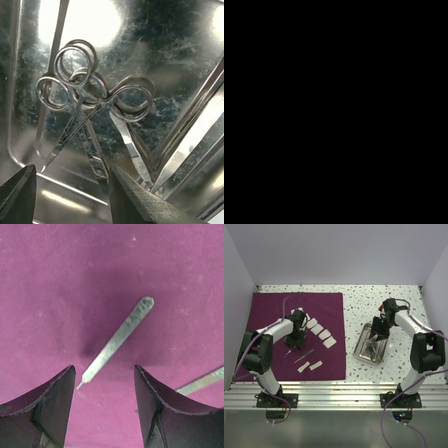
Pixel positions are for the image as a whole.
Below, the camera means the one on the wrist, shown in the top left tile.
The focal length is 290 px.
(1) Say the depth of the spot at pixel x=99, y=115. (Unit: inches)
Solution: Approx. 7.8 in.
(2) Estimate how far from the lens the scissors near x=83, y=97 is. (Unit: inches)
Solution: Approx. 7.6 in.
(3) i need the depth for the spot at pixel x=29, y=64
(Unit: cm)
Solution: Approx. 18.9 cm.
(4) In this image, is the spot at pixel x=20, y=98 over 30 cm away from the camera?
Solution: Nope.
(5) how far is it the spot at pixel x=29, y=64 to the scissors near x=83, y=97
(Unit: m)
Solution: Approx. 0.043 m.
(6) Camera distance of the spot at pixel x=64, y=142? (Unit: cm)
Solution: Approx. 22.4 cm.
